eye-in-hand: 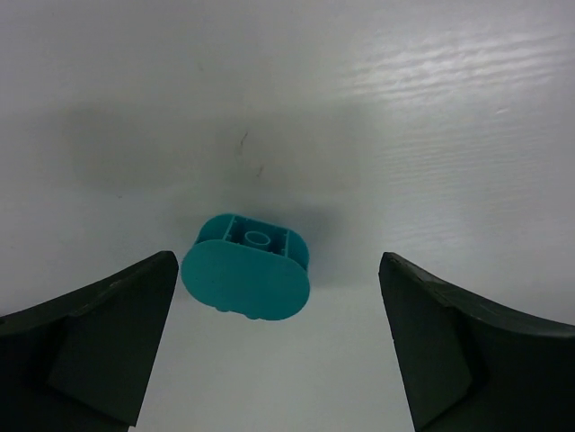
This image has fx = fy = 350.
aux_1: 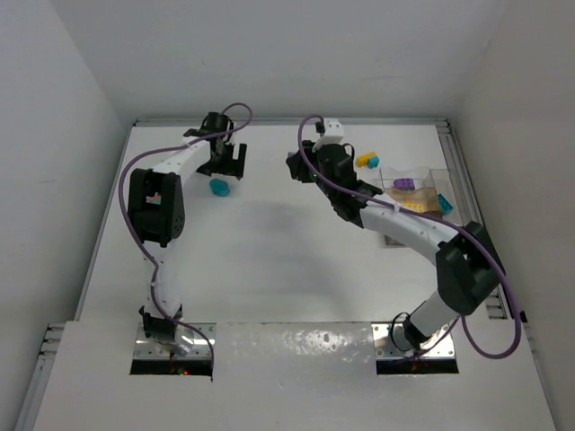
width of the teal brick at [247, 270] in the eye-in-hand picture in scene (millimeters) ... 58
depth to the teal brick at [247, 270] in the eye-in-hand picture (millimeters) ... 165
